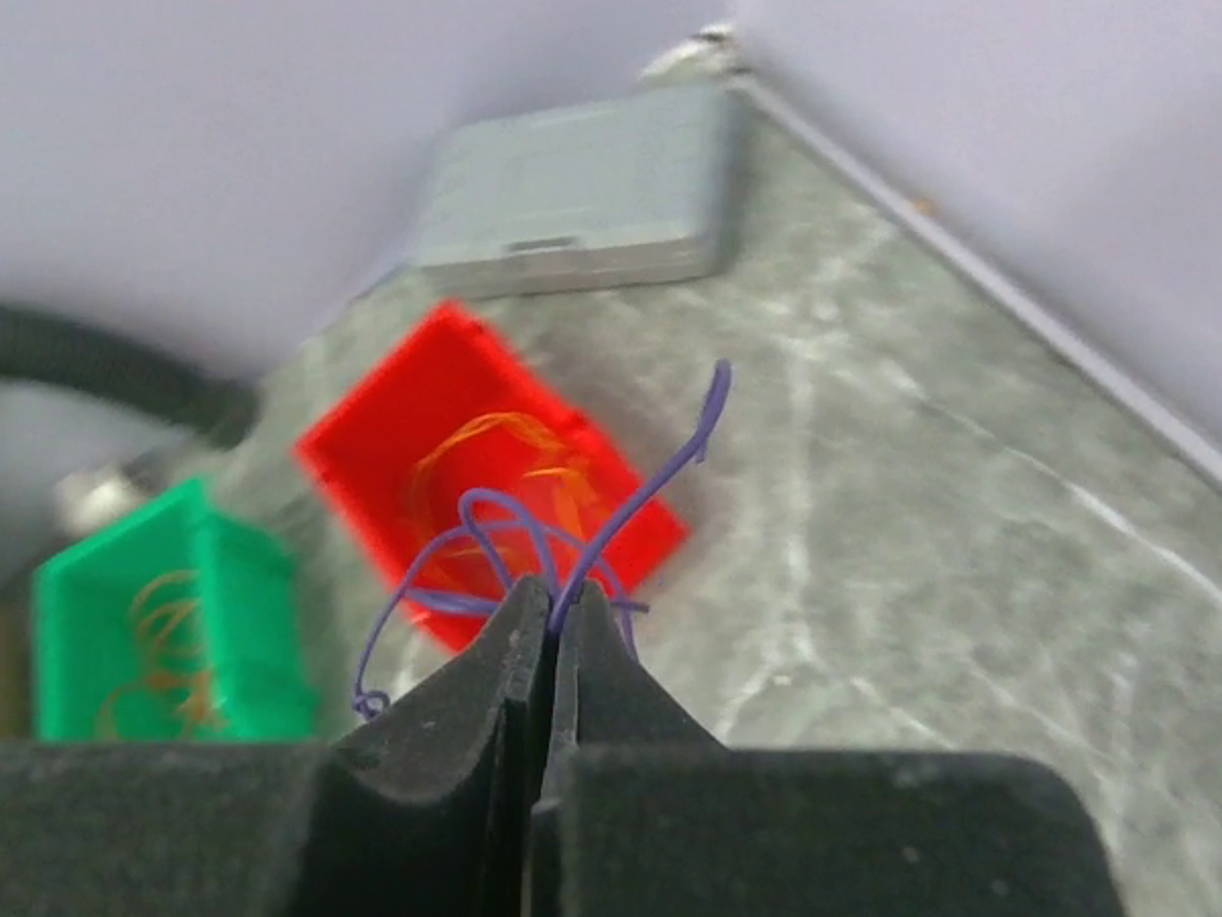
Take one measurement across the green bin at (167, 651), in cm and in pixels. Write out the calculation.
True size ≈ 14.2 cm
Edges: (36, 610), (294, 608)
Apparent size = sqrt((294 - 36)^2 + (610 - 608)^2) = 258 px
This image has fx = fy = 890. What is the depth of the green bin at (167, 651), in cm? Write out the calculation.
Depth = focal length * true size / apparent size = 890 * 14.2 / 258 = 49.0 cm
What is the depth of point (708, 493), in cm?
46.2
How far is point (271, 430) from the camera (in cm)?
60.4
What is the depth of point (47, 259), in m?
0.52
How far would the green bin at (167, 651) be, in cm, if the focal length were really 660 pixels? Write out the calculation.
Depth = focal length * true size / apparent size = 660 * 14.2 / 258 = 36.3 cm
